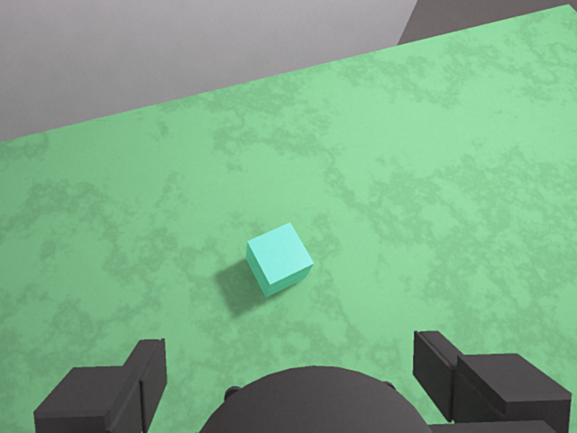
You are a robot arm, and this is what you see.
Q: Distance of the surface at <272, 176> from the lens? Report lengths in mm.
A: Approximately 424mm.
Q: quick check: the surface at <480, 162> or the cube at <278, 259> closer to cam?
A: The closer one is the cube at <278, 259>.
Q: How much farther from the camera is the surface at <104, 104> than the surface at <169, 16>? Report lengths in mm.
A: The surface at <104, 104> is 103mm farther back.
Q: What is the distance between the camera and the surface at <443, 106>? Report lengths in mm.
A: Estimated at 498mm.
